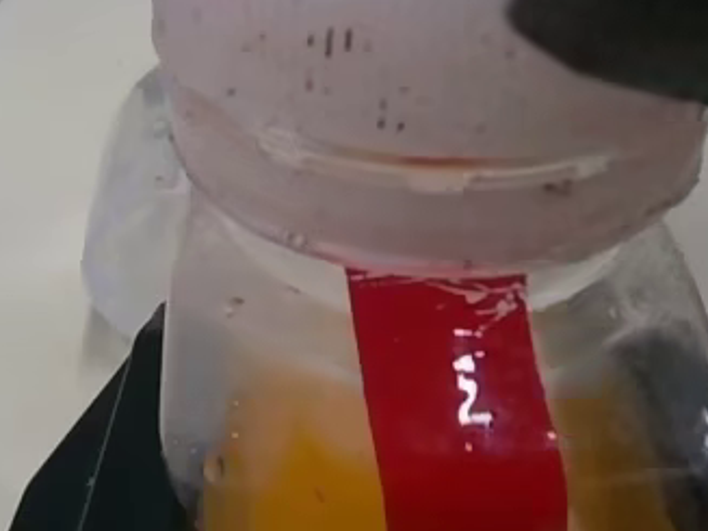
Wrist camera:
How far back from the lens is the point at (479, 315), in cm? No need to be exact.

Approx. 6 centimetres

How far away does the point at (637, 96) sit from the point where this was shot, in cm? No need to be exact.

Approx. 6 centimetres

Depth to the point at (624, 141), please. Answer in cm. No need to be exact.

Approx. 6 centimetres

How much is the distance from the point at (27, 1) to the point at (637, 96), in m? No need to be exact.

Approx. 0.40 metres

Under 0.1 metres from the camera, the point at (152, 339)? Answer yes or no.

Yes

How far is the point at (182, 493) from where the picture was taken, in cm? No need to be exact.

Approx. 6 centimetres

